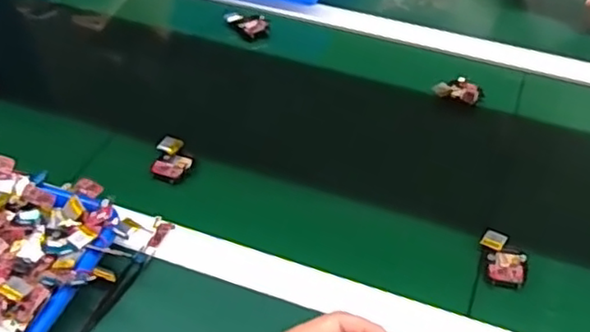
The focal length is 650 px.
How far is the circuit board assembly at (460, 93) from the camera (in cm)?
76.8
